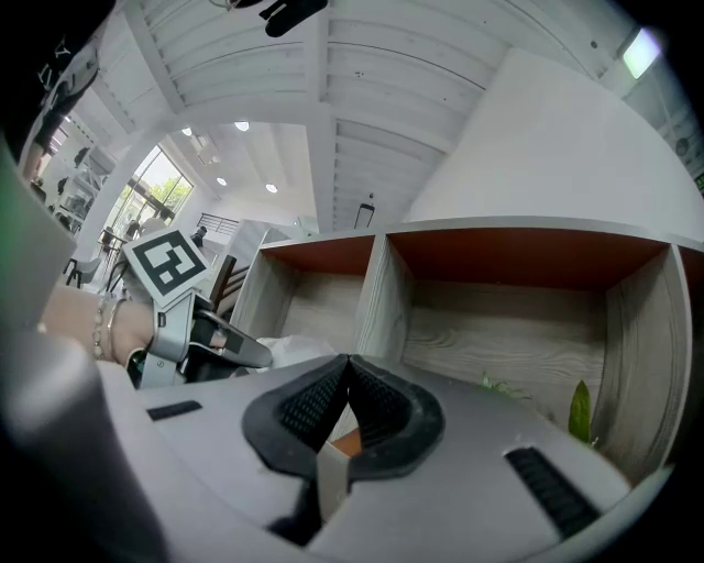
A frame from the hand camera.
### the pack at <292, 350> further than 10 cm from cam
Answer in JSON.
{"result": true}

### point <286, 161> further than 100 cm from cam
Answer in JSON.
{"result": true}

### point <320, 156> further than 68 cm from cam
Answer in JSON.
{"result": true}

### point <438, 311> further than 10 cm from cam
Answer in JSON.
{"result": true}

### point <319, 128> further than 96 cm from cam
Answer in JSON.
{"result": true}

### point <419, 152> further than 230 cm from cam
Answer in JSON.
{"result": false}

